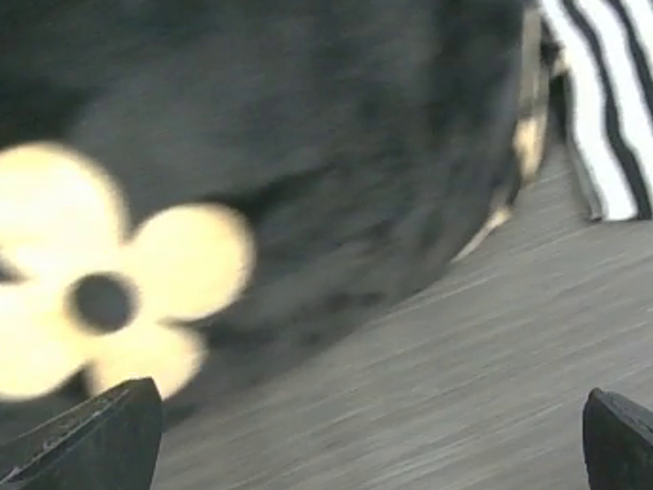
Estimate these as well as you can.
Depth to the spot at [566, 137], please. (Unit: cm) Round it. 51 centimeters
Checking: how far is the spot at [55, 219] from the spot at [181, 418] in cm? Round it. 13 centimeters
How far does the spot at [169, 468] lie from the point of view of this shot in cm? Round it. 42 centimeters
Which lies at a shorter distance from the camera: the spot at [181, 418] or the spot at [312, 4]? the spot at [312, 4]
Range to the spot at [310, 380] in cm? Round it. 44 centimeters
